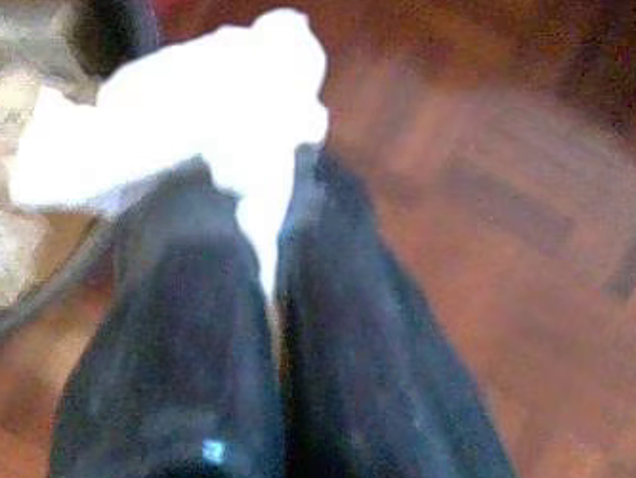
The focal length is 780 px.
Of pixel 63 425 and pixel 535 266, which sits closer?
pixel 63 425

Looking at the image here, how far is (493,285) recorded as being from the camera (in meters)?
0.713

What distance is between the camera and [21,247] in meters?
0.501

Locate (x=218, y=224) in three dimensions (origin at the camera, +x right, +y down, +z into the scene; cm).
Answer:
(-0.9, -0.1, 7.0)

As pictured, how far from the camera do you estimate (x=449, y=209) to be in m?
0.716

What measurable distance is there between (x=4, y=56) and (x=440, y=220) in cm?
39.6

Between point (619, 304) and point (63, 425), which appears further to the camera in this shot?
point (619, 304)

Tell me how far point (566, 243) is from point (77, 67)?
0.451 m

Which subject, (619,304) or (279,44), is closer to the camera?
(279,44)

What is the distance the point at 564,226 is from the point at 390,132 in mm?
176

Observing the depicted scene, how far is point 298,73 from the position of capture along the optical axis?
9.6 centimetres

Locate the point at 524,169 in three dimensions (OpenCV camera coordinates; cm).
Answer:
(18.4, -6.2, 72.2)

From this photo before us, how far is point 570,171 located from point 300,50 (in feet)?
2.191

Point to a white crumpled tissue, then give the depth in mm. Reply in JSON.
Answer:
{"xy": [186, 127], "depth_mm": 84}

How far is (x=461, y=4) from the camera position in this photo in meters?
0.738

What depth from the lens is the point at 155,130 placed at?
8.3 centimetres

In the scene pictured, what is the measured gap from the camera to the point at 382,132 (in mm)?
720

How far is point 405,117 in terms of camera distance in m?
0.722
